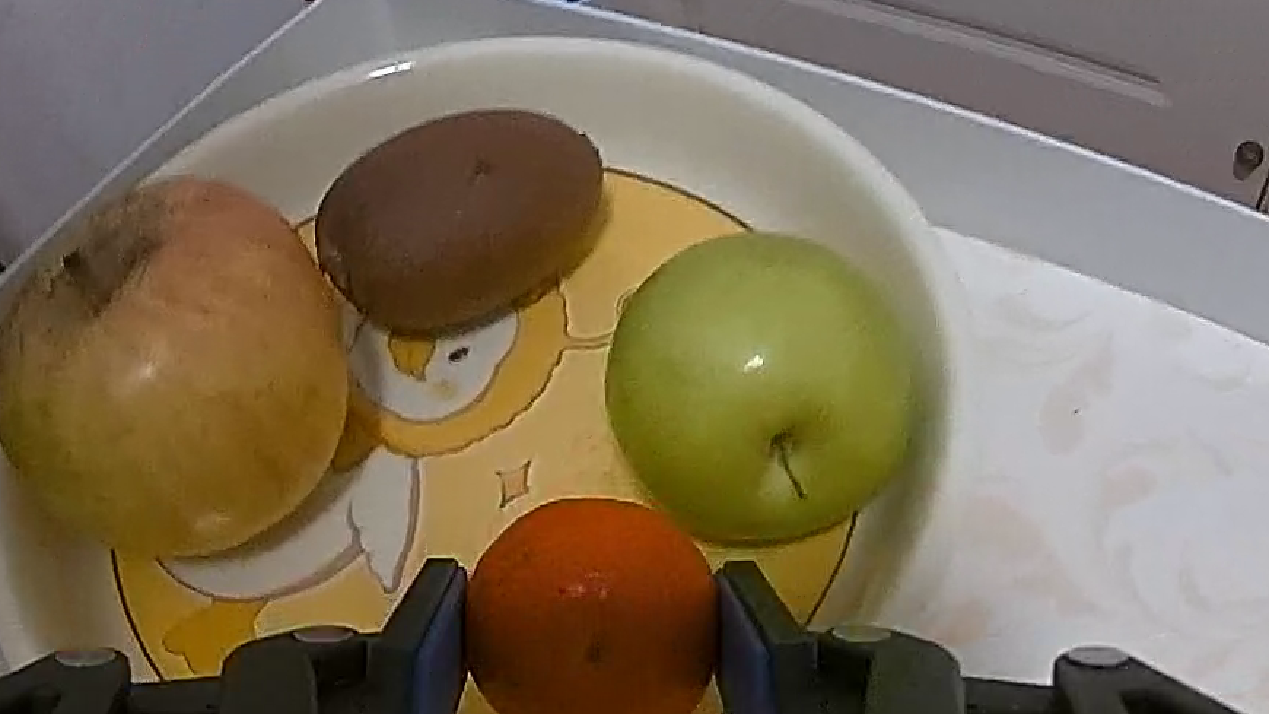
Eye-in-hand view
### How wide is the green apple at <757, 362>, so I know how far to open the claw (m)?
My estimate is 0.051 metres.

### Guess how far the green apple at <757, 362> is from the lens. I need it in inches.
The camera is 6.8 inches from the green apple at <757, 362>.

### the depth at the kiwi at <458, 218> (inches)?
Roughly 8.8 inches from the viewpoint.

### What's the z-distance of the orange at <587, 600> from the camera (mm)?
Roughly 125 millimetres.

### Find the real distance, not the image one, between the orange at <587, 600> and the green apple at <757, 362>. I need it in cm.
It comes to 6.2 centimetres.

